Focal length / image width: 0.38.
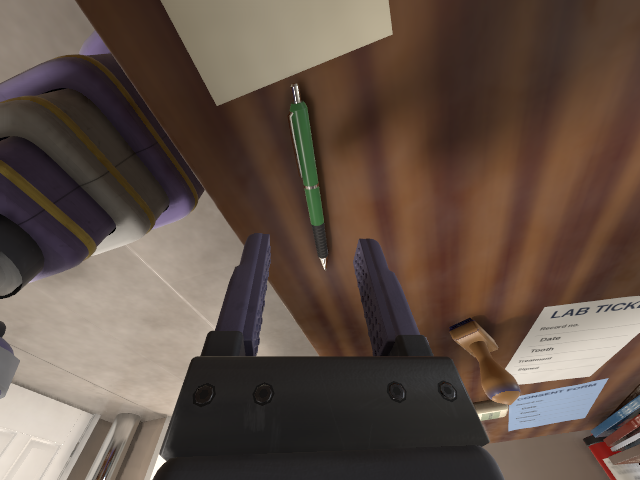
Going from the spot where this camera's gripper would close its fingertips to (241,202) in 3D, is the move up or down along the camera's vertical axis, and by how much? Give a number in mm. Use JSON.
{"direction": "up", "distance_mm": 31}

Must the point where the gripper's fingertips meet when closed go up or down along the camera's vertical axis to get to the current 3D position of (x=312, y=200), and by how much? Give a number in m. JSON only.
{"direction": "up", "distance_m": 0.031}

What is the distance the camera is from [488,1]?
0.124 metres

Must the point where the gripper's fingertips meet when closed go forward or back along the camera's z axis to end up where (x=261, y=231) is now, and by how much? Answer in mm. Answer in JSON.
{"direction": "forward", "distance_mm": 72}

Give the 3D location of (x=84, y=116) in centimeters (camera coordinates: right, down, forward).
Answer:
(-30.1, -15.8, 32.9)

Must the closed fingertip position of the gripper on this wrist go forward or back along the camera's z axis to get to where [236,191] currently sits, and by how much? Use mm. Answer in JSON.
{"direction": "forward", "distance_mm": 50}

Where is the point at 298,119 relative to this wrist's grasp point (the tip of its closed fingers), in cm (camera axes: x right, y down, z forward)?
(-0.9, -7.1, 1.3)

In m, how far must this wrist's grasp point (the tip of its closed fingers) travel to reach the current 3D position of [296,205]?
0.067

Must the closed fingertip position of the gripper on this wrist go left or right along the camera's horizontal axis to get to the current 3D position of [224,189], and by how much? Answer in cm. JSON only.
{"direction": "left", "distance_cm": 6.3}

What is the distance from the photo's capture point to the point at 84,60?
0.334 m

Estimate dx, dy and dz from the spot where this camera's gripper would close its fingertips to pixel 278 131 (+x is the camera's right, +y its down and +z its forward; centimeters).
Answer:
(-2.2, -7.0, 2.6)

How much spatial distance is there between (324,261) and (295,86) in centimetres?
12.7

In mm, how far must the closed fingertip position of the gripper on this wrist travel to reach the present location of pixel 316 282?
117

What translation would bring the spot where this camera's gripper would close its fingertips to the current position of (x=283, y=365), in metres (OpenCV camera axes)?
(-0.006, 0.027, -0.066)

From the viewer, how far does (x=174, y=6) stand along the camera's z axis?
11.9cm

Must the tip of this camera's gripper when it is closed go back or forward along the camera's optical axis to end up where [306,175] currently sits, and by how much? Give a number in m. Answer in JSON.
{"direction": "forward", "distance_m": 0.034}

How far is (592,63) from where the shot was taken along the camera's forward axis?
14.2cm

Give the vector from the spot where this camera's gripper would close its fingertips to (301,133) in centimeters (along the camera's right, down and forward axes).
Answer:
(-0.7, -6.6, 1.8)
